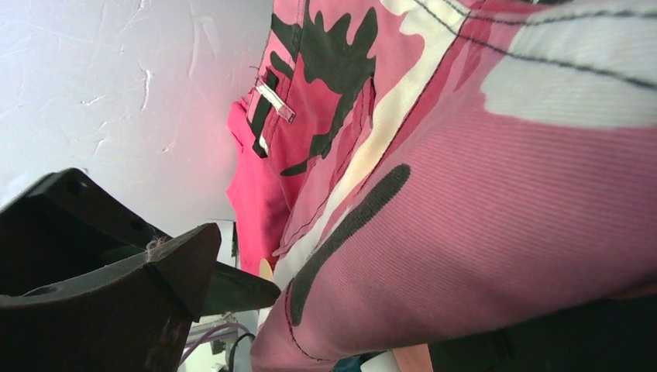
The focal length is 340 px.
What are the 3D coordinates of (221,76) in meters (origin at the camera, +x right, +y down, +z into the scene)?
(-0.153, -0.161, 0.476)

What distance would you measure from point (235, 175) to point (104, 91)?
0.208m

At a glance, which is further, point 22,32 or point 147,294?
point 22,32

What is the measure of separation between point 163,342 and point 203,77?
17.20 inches

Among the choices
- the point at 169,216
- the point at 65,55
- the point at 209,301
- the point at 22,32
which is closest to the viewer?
the point at 209,301

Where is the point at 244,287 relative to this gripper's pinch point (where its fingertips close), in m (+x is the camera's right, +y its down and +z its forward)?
(-0.035, 0.032, 0.022)

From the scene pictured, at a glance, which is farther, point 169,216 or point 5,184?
point 169,216

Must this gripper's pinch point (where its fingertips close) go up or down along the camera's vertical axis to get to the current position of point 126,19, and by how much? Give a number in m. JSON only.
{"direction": "up", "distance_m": 0.217}

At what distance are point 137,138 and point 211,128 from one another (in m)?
0.103

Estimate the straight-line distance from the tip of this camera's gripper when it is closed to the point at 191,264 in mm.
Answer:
52

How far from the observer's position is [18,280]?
0.135 metres

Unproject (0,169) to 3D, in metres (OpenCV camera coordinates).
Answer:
(-0.428, -0.026, 0.433)

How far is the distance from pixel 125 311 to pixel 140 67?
436mm

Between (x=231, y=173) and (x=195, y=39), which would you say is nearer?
(x=195, y=39)

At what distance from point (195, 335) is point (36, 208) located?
28.60 inches

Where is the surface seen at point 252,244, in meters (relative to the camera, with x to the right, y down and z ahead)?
(-0.099, 0.071, 0.433)

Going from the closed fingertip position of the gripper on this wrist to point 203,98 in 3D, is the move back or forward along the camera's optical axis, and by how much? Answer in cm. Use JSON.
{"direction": "forward", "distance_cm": 33.6}

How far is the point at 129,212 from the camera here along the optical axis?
0.561 feet

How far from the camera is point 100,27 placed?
38.3 centimetres

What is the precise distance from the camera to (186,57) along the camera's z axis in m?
0.441

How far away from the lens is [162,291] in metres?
0.098

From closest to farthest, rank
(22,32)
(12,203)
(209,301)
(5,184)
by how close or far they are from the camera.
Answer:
(12,203)
(209,301)
(22,32)
(5,184)

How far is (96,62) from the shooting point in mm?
403

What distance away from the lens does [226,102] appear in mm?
503

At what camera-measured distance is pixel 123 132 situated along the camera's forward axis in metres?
0.467

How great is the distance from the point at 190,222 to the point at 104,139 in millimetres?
210

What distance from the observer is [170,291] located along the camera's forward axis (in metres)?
0.103
